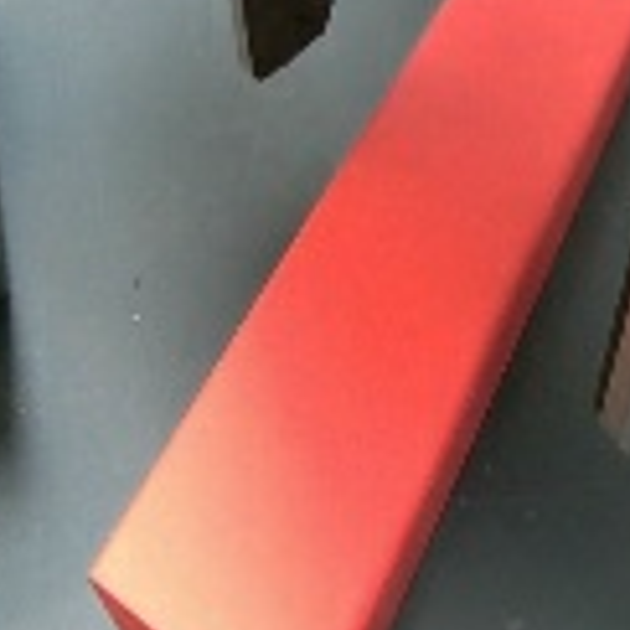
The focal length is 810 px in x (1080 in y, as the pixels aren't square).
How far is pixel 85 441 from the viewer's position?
0.163 metres

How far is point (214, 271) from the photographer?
0.589 feet

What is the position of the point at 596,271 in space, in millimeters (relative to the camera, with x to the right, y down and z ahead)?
(63, -7, 174)

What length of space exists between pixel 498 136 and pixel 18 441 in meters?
0.105

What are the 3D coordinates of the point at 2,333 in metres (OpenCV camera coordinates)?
(-0.064, 0.003, 0.175)

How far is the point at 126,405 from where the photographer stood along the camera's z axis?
6.55 inches

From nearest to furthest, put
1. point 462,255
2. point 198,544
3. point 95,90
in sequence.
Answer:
point 198,544 < point 462,255 < point 95,90

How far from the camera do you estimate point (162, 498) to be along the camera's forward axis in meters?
0.128

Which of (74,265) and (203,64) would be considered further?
(203,64)

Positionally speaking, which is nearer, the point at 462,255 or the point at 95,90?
the point at 462,255

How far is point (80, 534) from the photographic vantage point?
15.5cm

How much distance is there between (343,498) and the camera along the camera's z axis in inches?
4.98

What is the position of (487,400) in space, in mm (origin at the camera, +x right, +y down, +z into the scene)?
(33, 12, 152)

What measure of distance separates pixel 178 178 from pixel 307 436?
0.252ft

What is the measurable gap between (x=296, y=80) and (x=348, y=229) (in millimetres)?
64

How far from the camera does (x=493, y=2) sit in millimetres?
175

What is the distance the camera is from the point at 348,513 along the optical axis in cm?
12.6

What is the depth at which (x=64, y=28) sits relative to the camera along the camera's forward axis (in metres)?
0.215

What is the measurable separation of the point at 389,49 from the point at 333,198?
66 millimetres

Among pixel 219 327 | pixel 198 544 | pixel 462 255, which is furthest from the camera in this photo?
pixel 219 327

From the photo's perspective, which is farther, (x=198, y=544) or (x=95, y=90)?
(x=95, y=90)

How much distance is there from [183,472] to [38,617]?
0.040m

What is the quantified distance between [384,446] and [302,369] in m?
0.018
